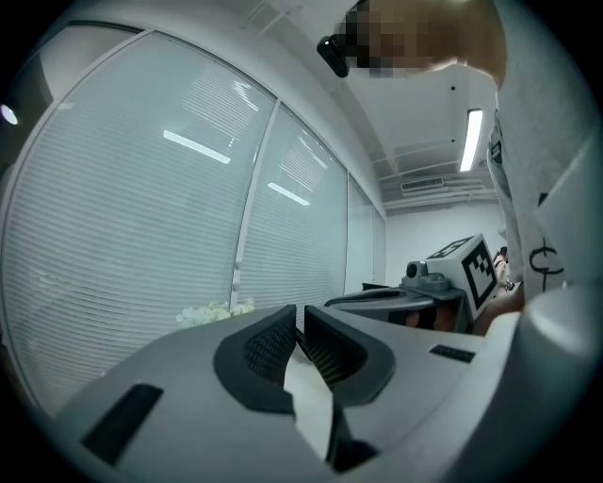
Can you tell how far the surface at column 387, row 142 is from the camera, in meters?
It's roughly 2.150 meters from the lens.
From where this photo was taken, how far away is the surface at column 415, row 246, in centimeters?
The depth is 280.3 centimeters.
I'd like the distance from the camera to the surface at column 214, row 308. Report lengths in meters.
The surface at column 214, row 308 sits about 0.354 meters away.
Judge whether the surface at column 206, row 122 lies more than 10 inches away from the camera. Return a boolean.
true
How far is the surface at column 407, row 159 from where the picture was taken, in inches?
The surface at column 407, row 159 sits about 94.1 inches away.
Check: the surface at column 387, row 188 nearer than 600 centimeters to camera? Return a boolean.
true
